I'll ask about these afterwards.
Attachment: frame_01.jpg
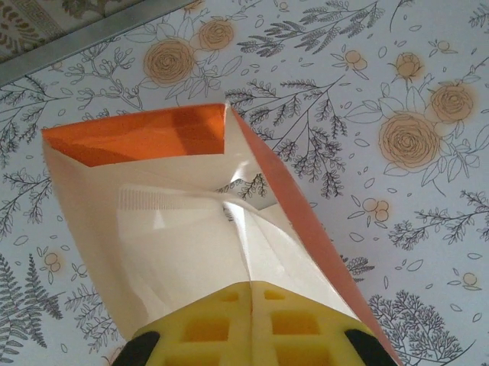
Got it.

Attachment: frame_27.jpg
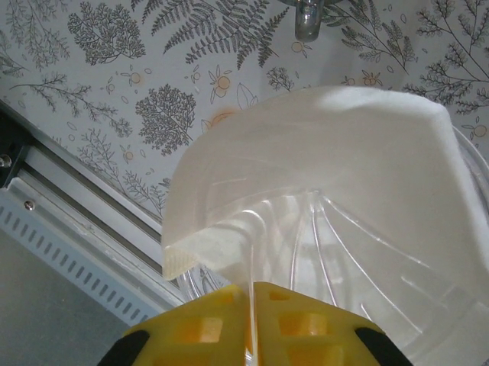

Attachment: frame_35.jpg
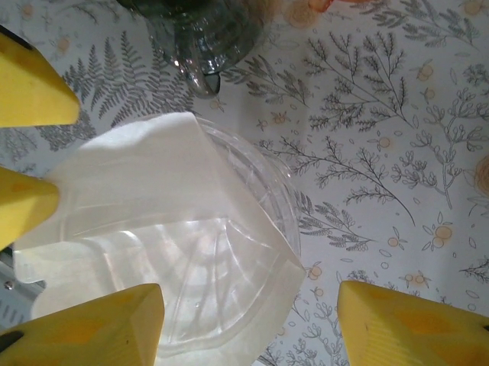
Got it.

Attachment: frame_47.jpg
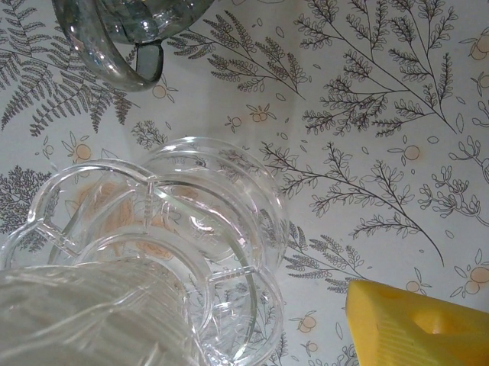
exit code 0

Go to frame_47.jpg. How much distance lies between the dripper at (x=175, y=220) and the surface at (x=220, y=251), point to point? 1.4 in
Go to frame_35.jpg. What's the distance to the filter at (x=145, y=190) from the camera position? 5.1 in
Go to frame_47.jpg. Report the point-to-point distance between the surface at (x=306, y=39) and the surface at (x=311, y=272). 5.8 in
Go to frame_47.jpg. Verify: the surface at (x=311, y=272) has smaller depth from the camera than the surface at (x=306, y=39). no
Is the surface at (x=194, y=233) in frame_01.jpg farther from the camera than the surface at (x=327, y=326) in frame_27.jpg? yes
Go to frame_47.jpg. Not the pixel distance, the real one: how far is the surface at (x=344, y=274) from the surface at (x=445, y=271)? 2.5 in
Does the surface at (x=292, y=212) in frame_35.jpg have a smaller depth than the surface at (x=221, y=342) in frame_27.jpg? no
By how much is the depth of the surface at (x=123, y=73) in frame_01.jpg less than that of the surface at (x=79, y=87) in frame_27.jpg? 2.0 in
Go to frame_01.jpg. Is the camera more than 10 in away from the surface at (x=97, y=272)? no
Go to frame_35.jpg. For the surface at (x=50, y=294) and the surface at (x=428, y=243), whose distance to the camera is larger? the surface at (x=428, y=243)
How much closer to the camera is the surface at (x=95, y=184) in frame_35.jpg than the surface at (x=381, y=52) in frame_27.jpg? 4.3 in
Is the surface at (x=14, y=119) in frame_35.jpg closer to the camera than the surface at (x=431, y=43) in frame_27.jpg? yes
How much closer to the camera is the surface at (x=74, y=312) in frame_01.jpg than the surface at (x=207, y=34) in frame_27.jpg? 2.2 in
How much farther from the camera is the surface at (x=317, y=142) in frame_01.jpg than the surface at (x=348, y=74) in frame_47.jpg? 1.2 in
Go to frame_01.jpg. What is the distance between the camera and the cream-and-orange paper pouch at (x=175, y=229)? 7.5 in
